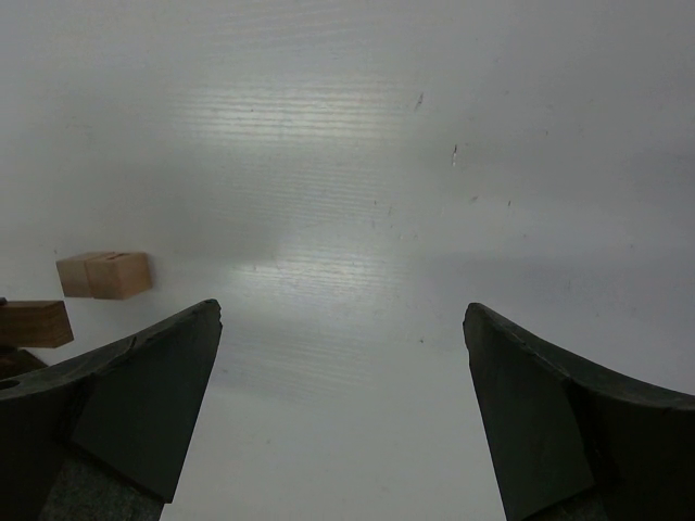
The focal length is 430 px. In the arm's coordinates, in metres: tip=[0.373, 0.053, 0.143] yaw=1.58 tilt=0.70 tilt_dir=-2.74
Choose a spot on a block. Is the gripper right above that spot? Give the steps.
Block: at (116, 276)
Going straight down, the gripper lands at: (413, 241)
Gap right in the picture ≈ -0.211 m
Gap up in the picture ≈ -0.033 m
Picture right, in the arm's axes = (cos(yaw), sin(yaw)) = (cos(1.58), sin(1.58)) = (-0.009, 1.000)
Picture up, in the arm's axes = (-sin(yaw), cos(yaw)) = (-1.000, -0.009)
Move = gap right · picture right + gap up · picture up = -0.211 · (-0.009, 1.000) + (-0.033) · (-1.000, -0.009) = (0.035, -0.211) m
New position = tip + move = (0.373, 0.053) + (0.035, -0.211) = (0.408, -0.158) m
Length of the move = √(0.035² + (-0.211)²) = 0.214 m
Lined up (within 0.02 m)? 0.214 ≥ 0.02, so no
